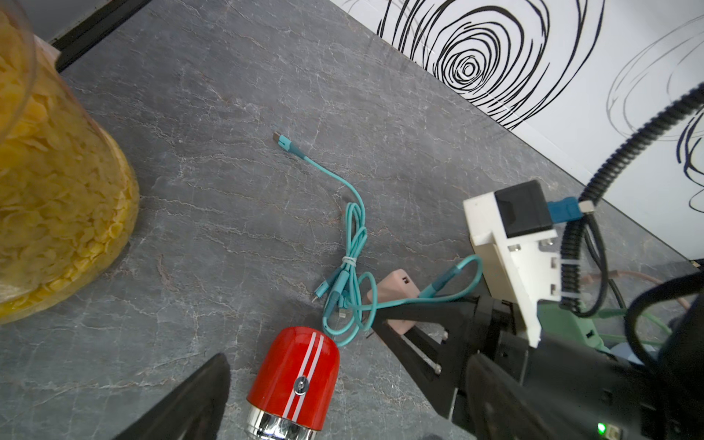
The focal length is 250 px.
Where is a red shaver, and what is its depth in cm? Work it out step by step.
Pixel: (292, 390)
Opposite edges: (257, 375), (330, 398)
Apparent span = sqrt((330 - 257)^2 + (398 - 375)^2) = 77 px
Physical span: about 5.5 cm
Distance = focal length * physical span / apparent span = 250 * 5.5 / 77 = 17.9 cm
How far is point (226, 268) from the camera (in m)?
0.203
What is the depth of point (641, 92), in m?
0.381
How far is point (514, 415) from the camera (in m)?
0.068
